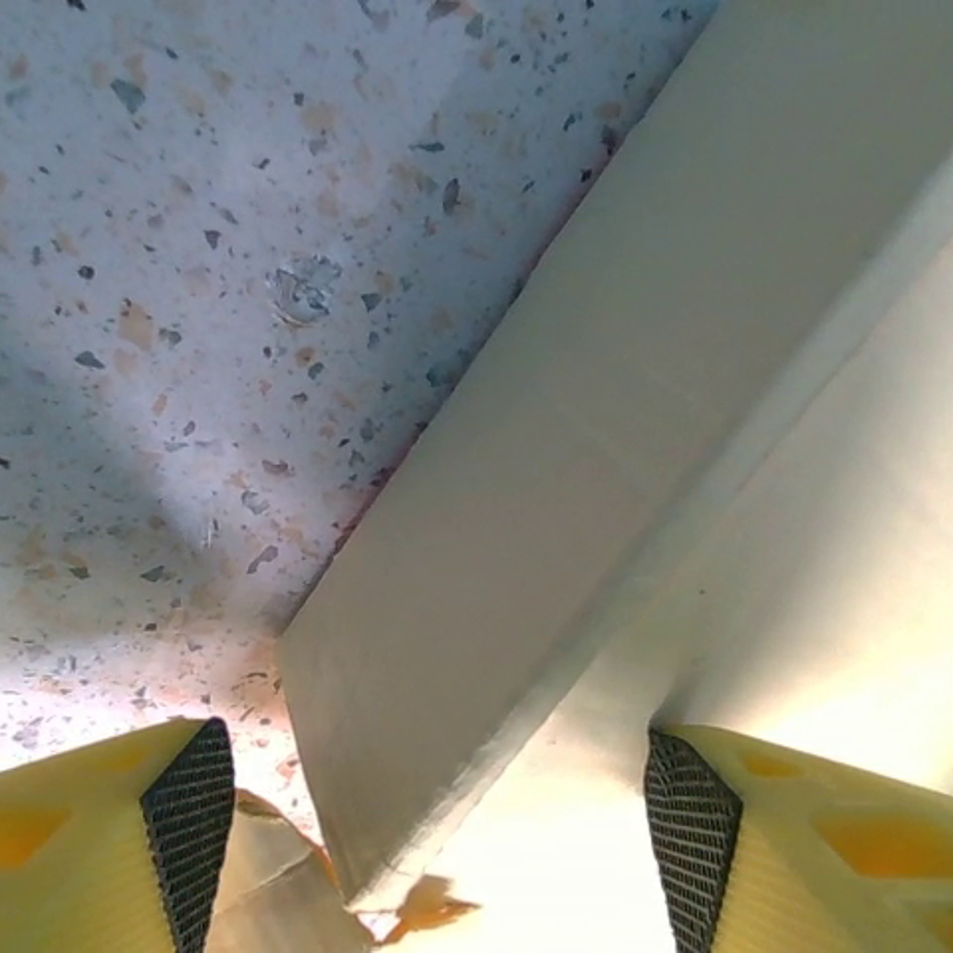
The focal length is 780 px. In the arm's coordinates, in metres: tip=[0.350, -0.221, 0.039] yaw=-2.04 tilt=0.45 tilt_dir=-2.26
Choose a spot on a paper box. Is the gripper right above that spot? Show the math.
Paper box: at (687, 437)
Where the gripper would land: (439, 759)
Gap right in the picture ≈ 0.020 m
Gap up in the picture ≈ 0.044 m
Picture right, in the arm's axes = (cos(yaw), sin(yaw)) = (cos(-2.04), sin(-2.04)) = (-0.452, -0.892)
Picture up, in the arm's axes = (-sin(yaw), cos(yaw)) = (0.892, -0.452)
Move = gap right * picture right + gap up * picture up = 0.020 * (-0.452, -0.892) + 0.044 * (0.892, -0.452) = (0.030, -0.038) m
Goal = tip + move = (0.350, -0.221) + (0.030, -0.038) = (0.380, -0.259) m
Distance to move = sqrt(0.030^2 + (-0.038)^2) = 0.048 m
Lined up (within 0.02 m)? 0.048 >= 0.02, so no
